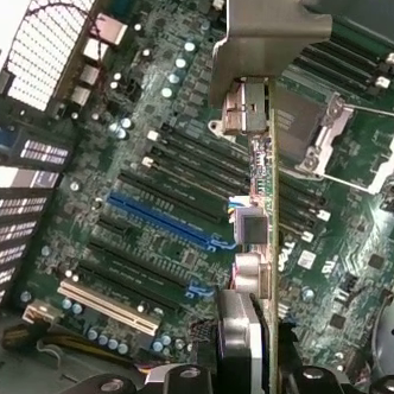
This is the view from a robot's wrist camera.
> Tell me the distance between the motherboard located at <159, 182> and the surface at <218, 152>. Use millimetres.
54
> Tell me the distance between the bracket located at <270, 21> and the CPU socket located at <354, 148>. Use millimetres.
293
> Tell me the distance between the surface at <184, 189> and the surface at <246, 48>. Use millimetres.
270
> Tell me the distance between the surface at <240, 1> and the surface at <73, 309>. Use millimetres.
324
